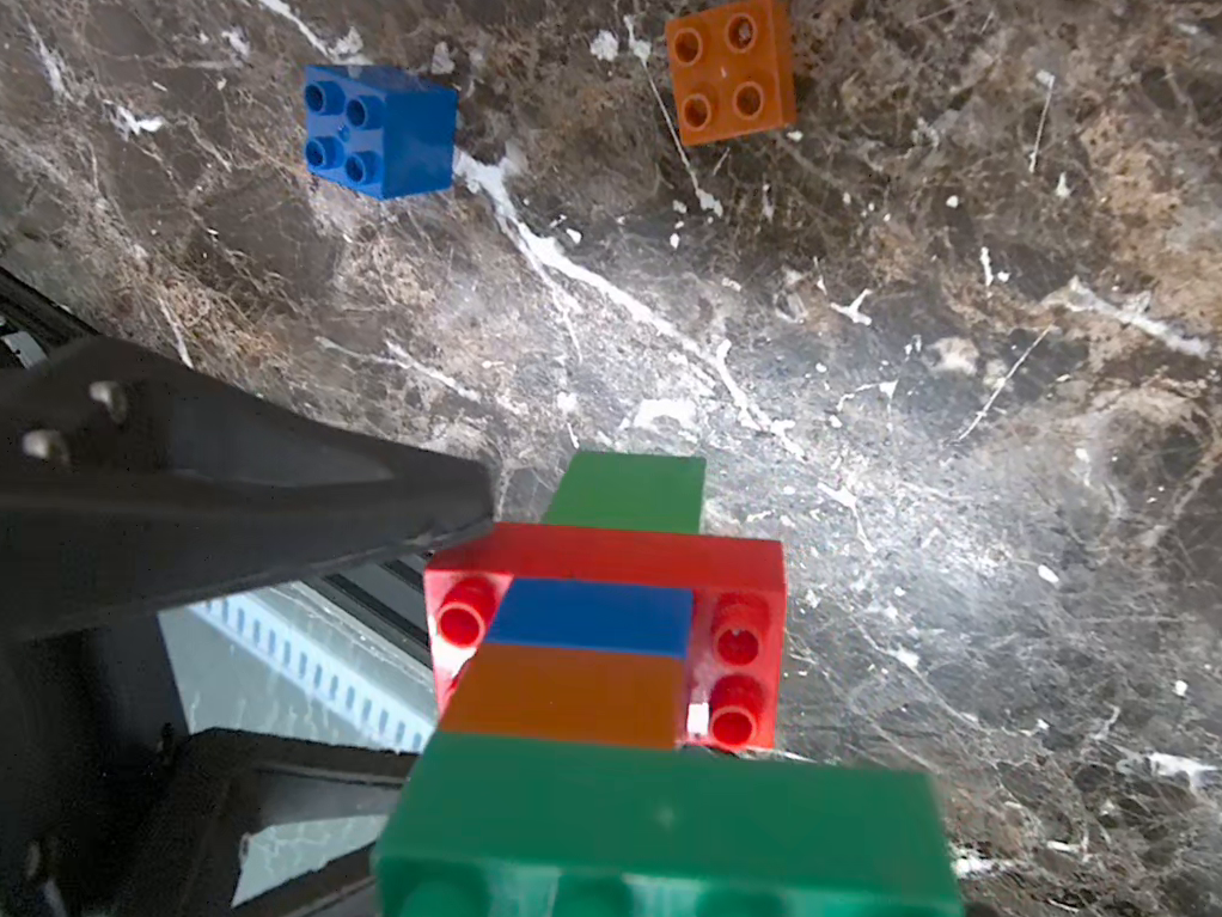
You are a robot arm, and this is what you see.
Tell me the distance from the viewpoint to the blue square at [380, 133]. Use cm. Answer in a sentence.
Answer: The camera sees the blue square at [380, 133] at a depth of 25.9 centimeters.
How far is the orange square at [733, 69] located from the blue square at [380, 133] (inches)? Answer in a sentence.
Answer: The actual distance between the orange square at [733, 69] and the blue square at [380, 133] is close to 4.5 inches.
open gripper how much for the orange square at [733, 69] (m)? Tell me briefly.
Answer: The orange square at [733, 69] is roughly 0.036 meters across.
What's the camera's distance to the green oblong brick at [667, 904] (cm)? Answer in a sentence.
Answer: Looking through the camera, the green oblong brick at [667, 904] is about 8.5 centimeters away.
